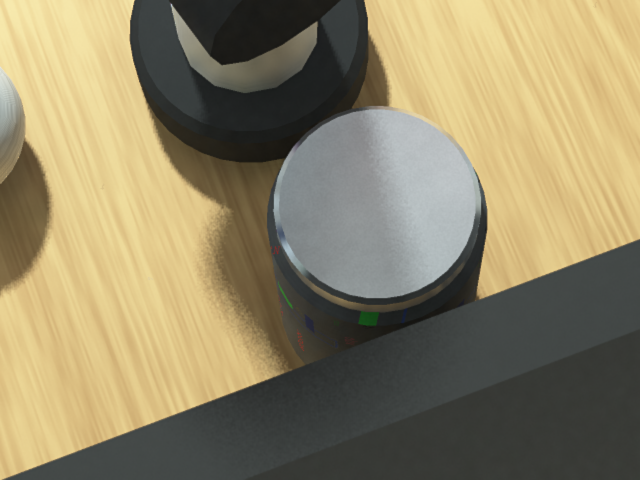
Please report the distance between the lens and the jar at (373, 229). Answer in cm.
84.1 centimetres
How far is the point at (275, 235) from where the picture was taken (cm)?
86.0 centimetres
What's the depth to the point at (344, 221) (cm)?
84.2 centimetres
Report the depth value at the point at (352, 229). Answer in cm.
84.2 centimetres
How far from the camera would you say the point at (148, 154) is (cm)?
101.0 centimetres
